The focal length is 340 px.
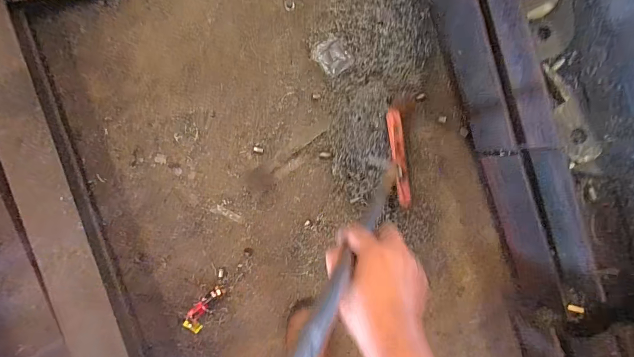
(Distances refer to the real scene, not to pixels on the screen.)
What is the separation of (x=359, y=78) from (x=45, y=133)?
724 mm

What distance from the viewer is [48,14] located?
0.813 metres

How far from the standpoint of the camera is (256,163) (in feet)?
2.909

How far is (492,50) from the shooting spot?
69.0cm

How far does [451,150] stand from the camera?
91.0cm

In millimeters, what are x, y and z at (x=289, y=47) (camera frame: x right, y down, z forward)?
(-71, -343, 878)

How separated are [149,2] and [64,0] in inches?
7.54

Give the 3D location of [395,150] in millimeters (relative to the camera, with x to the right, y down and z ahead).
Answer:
(181, -65, 773)

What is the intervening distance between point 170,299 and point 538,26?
3.399 ft

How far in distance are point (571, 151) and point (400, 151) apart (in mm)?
327

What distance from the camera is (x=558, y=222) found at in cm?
67.5

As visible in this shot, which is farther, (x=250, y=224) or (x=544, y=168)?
(x=250, y=224)

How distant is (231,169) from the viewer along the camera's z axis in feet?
2.890

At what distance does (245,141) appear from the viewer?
0.882 meters

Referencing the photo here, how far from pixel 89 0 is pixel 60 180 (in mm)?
464

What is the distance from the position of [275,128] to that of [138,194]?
0.405m

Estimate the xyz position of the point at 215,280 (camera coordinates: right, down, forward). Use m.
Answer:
(-0.269, 0.270, 0.888)

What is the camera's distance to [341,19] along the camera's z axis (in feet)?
2.862

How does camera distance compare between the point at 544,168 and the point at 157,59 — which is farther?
the point at 157,59

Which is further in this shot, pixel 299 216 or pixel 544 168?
pixel 299 216

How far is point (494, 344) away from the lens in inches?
39.24
